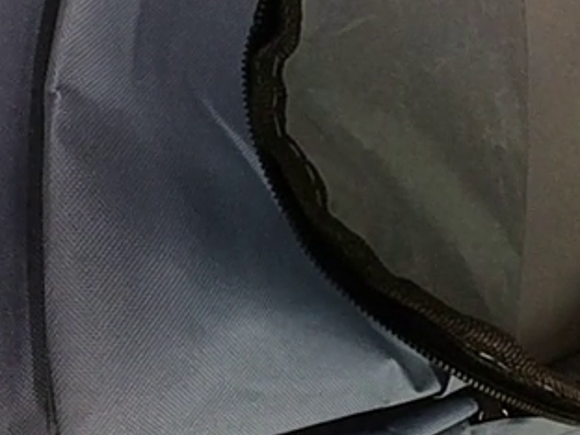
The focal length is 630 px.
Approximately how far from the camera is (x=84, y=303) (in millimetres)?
158

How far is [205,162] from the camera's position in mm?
182

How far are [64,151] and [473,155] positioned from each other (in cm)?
15.3

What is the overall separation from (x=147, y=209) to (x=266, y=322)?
49mm

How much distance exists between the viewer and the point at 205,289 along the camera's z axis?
178mm

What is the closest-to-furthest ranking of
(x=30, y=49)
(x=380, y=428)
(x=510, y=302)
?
1. (x=30, y=49)
2. (x=380, y=428)
3. (x=510, y=302)

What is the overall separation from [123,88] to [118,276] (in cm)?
5.0

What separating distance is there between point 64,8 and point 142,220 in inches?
2.34

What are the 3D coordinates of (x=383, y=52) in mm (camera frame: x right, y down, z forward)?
(31, -56, 210)

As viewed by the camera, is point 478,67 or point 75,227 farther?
point 478,67

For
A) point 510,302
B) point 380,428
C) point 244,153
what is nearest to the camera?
point 244,153

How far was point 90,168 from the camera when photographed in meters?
0.159

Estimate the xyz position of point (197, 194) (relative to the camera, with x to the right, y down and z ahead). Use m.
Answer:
(-0.026, -0.006, 0.180)

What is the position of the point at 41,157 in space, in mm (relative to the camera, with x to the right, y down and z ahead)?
(-65, -15, 156)

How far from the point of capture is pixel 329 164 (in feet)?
0.665

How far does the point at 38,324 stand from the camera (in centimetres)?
15.8

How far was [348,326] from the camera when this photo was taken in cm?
20.4

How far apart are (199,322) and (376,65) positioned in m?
0.103

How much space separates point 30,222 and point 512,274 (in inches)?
7.53

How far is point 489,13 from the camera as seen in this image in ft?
0.775

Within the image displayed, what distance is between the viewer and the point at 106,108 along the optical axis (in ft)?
0.531

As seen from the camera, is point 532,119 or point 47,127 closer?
point 47,127

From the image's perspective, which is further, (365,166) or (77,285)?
(365,166)
